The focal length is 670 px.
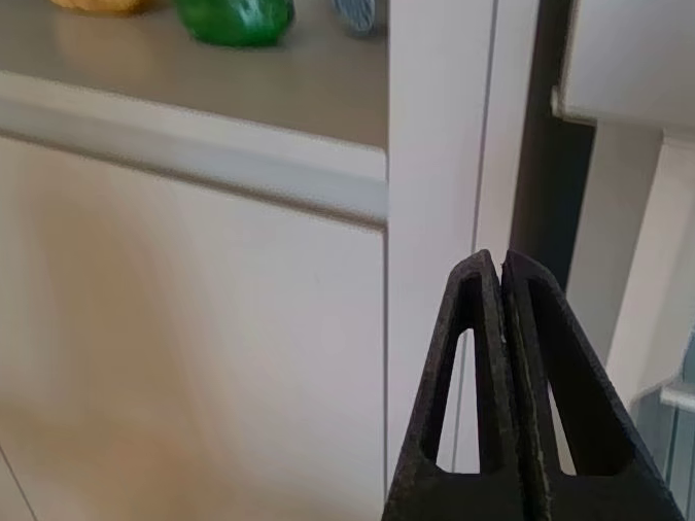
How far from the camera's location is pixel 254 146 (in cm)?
37.7

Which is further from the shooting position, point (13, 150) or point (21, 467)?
point (21, 467)

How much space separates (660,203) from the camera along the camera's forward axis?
0.27 m

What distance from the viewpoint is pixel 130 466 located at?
0.62 metres

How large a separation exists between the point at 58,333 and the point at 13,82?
0.20 meters

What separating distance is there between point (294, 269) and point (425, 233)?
9.3 centimetres

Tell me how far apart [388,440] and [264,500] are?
0.521 ft

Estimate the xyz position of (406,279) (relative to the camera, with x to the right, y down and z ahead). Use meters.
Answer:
(0.034, 0.011, 0.373)

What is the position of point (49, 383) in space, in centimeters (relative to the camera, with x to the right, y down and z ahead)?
(-25.0, 10.6, 60.3)

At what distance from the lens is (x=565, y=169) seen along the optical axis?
300mm

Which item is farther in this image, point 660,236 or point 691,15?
point 660,236

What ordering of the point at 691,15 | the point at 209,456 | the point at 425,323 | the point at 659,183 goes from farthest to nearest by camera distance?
the point at 209,456, the point at 425,323, the point at 659,183, the point at 691,15

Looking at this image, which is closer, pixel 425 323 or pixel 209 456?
pixel 425 323

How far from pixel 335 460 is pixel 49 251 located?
253mm

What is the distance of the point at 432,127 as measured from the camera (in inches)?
12.64

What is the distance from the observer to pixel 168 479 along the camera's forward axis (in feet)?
1.96

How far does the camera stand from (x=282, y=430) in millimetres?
492

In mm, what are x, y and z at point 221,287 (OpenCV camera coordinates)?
(-78, 18, 443)

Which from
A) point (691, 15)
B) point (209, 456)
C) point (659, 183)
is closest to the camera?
point (691, 15)

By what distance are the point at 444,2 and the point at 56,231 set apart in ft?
1.08

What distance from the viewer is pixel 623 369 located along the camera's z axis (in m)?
0.33

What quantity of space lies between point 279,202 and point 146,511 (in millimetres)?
397

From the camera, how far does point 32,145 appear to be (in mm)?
461
